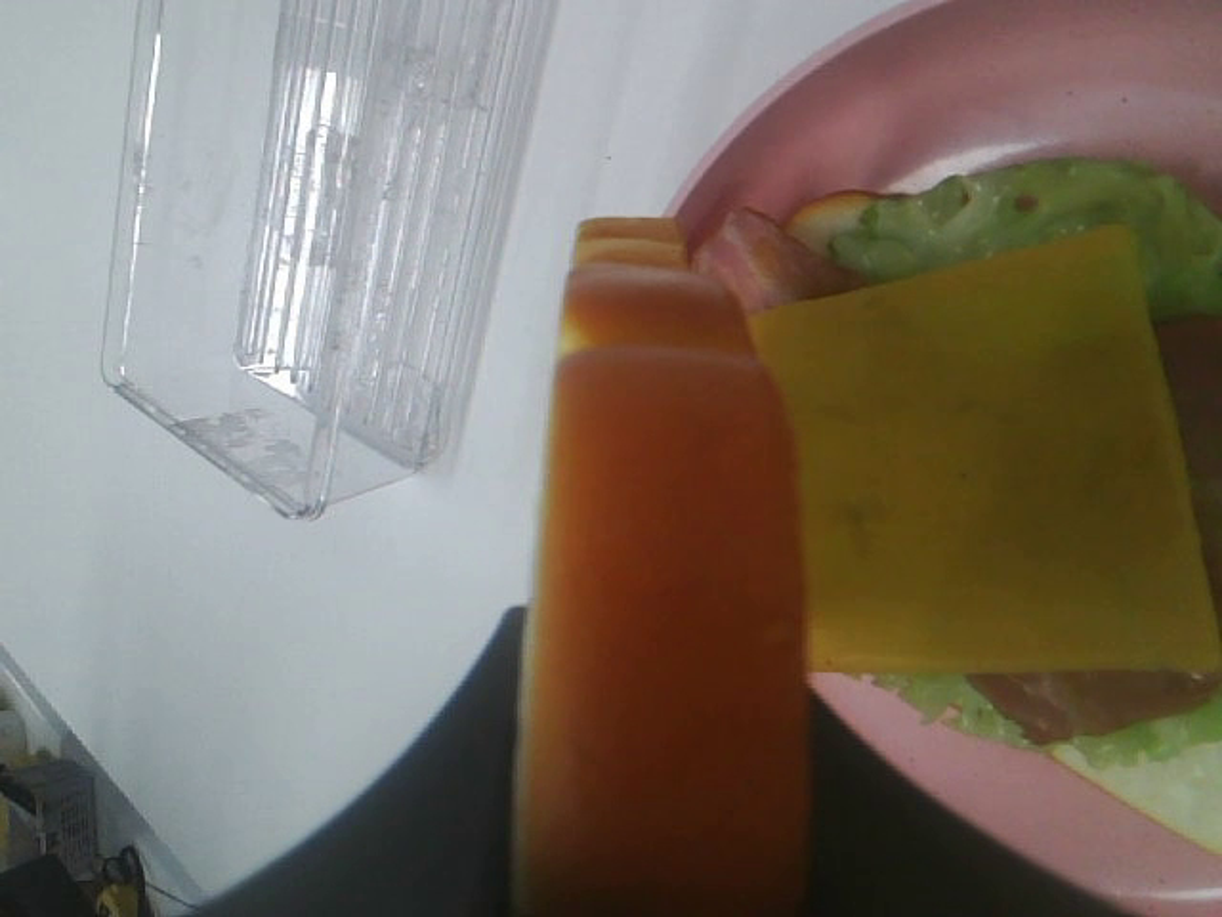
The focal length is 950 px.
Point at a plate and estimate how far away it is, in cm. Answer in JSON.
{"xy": [944, 86], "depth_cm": 20.5}
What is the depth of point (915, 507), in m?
0.190
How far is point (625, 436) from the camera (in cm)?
7.4
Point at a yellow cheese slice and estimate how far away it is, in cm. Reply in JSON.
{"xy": [999, 524], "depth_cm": 18.2}
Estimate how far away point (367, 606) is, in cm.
35.3
